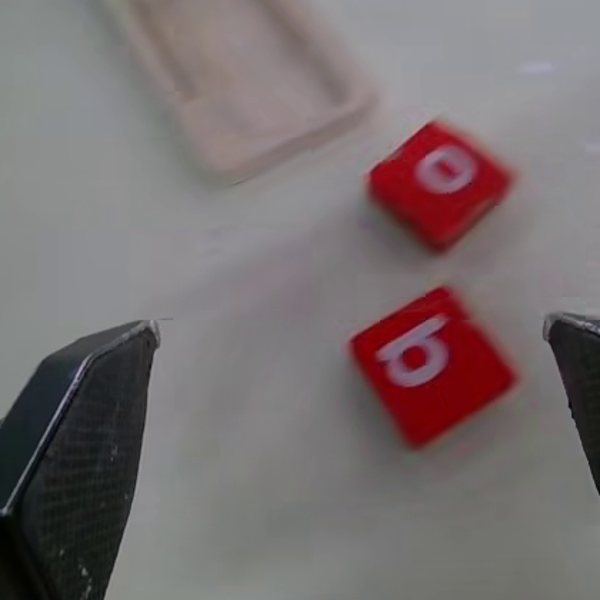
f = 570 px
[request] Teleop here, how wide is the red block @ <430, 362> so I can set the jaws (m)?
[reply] roughly 0.029 m
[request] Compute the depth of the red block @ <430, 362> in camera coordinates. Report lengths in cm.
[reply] roughly 13.4 cm
